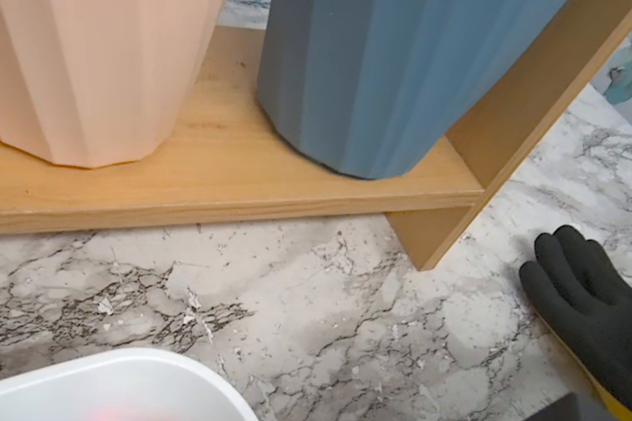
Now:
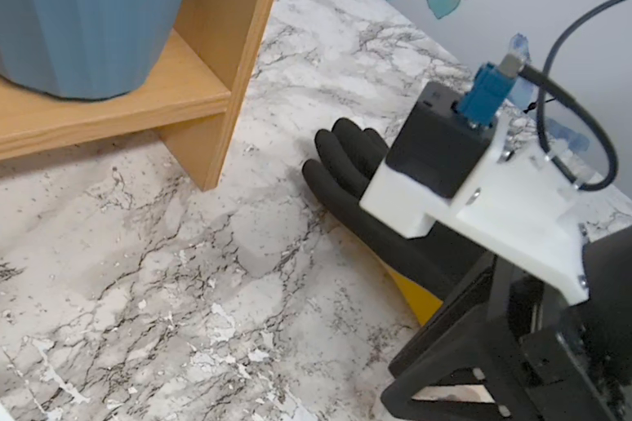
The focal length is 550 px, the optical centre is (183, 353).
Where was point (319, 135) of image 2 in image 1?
[540, 238]
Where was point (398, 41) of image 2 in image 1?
[624, 151]
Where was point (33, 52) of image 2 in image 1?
[331, 131]
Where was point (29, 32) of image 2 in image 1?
[337, 115]
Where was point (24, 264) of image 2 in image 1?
[255, 308]
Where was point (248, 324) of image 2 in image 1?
[453, 413]
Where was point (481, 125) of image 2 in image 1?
moved
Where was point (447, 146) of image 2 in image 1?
moved
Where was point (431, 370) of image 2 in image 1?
out of view
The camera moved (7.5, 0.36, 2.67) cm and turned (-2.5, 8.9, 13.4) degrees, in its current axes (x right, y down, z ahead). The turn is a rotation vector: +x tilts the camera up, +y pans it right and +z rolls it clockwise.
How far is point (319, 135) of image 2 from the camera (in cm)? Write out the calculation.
In image 1: (540, 238)
Lens distortion: small, but non-square pixels can throw off triangulation
Depth by eye ≈ 43.2 cm
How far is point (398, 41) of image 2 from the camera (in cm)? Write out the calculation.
In image 1: (624, 151)
Lens distortion: small, but non-square pixels can throw off triangulation
Depth by eye ≈ 60.5 cm
